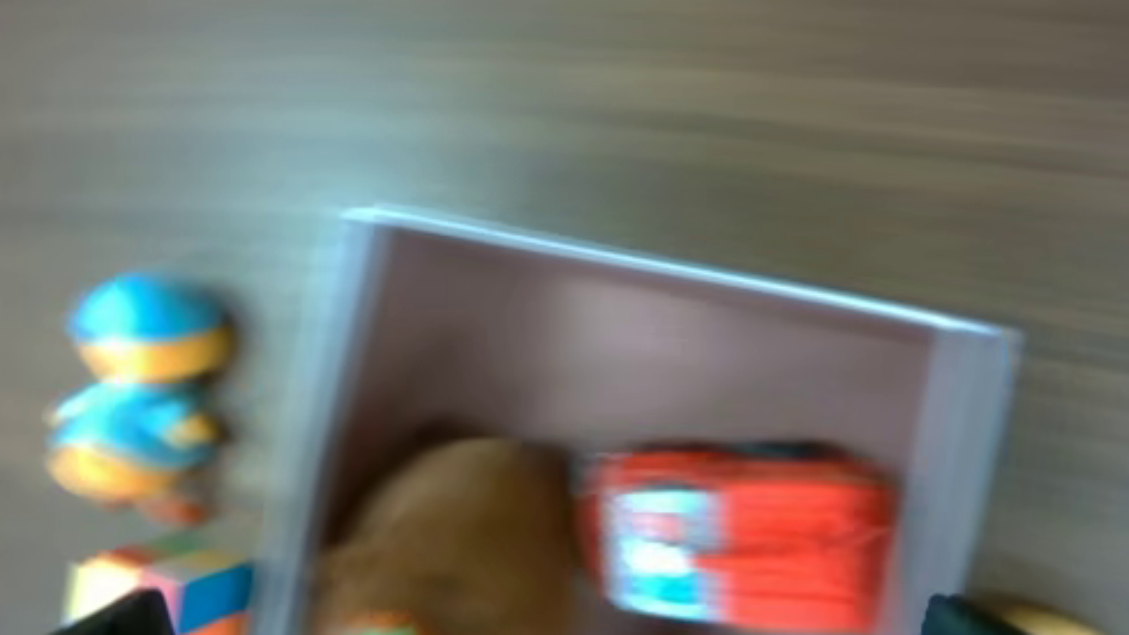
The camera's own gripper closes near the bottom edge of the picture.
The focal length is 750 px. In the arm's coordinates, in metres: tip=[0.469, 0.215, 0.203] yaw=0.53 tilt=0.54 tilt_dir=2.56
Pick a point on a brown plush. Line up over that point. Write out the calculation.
Brown plush: at (458, 559)
Spot straight below the gripper: (676, 485)
Error right in the picture ≈ -0.066 m
Error up in the picture ≈ -0.024 m
Picture right, in the arm's axes = (cos(yaw), sin(yaw)) = (cos(0.53), sin(0.53)) = (0.863, 0.506)
Picture up, in the arm's axes = (-sin(yaw), cos(yaw)) = (-0.506, 0.863)
Move = error right × picture right + error up × picture up = -0.066 × (0.863, 0.506) + (-0.024) × (-0.506, 0.863) = (-0.045, -0.054) m
Target = tip + move = (0.469, 0.215) + (-0.045, -0.054) = (0.424, 0.161) m
Length of the move = √((-0.045)² + (-0.054)²) = 0.070 m
Lined up before the move (within 0.02 m)? 0.070 ≥ 0.02, so no
